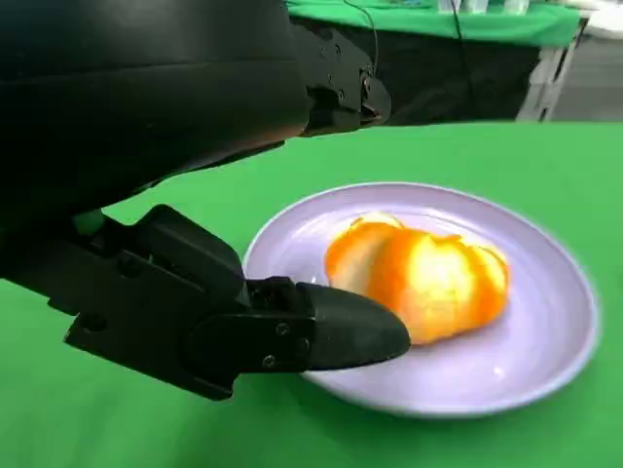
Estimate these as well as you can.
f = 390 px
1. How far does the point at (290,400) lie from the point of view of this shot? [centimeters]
18.2 cm
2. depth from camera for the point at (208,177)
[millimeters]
374 mm
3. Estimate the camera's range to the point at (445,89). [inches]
36.0 in
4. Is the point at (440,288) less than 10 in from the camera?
yes
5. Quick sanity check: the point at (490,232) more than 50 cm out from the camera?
no
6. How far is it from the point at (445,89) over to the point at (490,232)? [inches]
29.9 in
